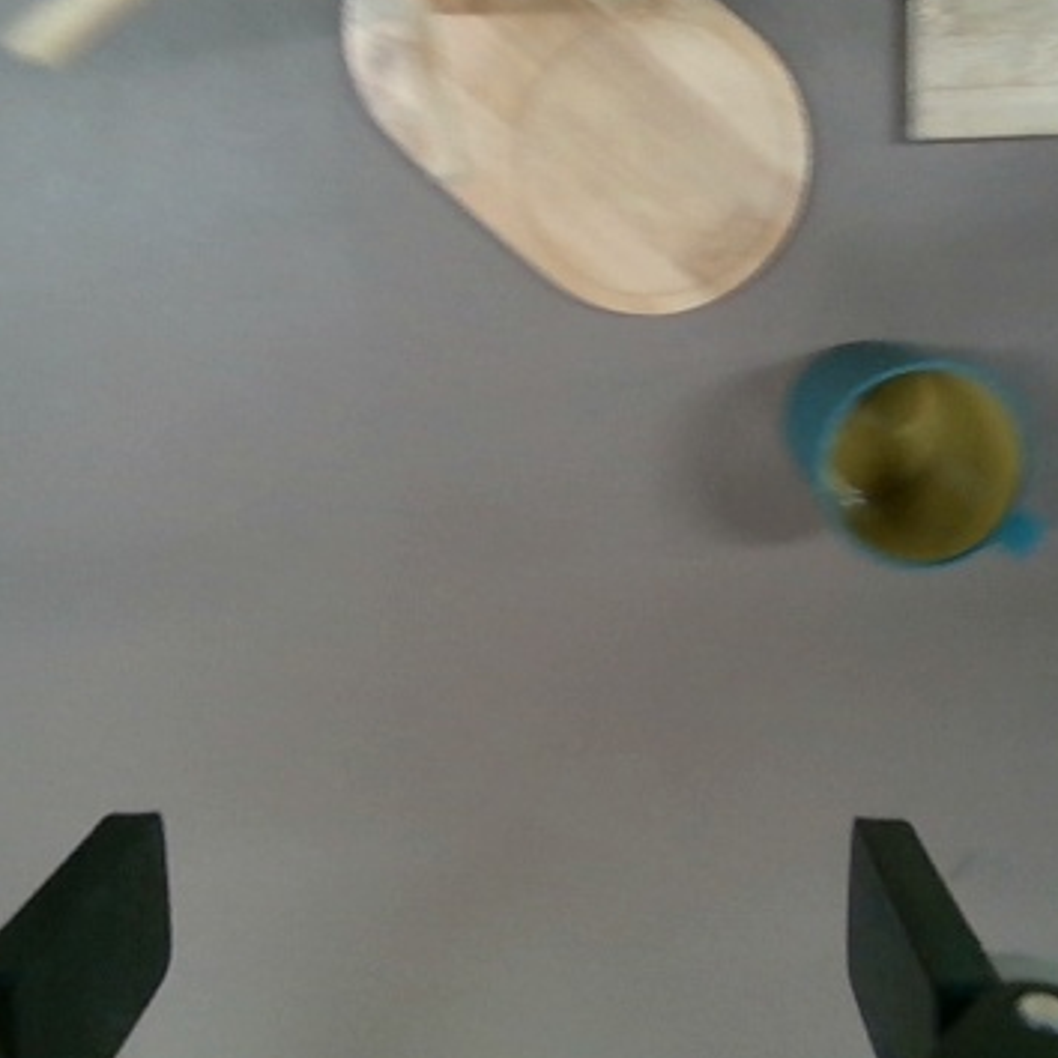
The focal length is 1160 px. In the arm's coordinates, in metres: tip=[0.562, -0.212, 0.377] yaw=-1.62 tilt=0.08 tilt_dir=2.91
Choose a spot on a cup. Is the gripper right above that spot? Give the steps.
Cup: pixel (907, 440)
Where the gripper would land: (570, 441)
Gap right in the image ~ 0.156 m
Gap up in the image ~ -0.002 m
Image right, in the arm's axes = (cos(yaw), sin(yaw)) = (cos(-1.62), sin(-1.62)) = (-0.049, -0.999)
Image up, in the arm's axes = (-sin(yaw), cos(yaw)) = (0.999, -0.049)
Move = gap right * image right + gap up * image up = 0.156 * (-0.049, -0.999) + (-0.002) * (0.999, -0.049) = (-0.010, -0.156) m
Target = tip + move = (0.562, -0.212) + (-0.010, -0.156) = (0.552, -0.368) m
Length of the move = sqrt((-0.010)**2 + (-0.156)**2) = 0.156 m
Lined up (within 0.02 m)? 0.156 >= 0.02, so no
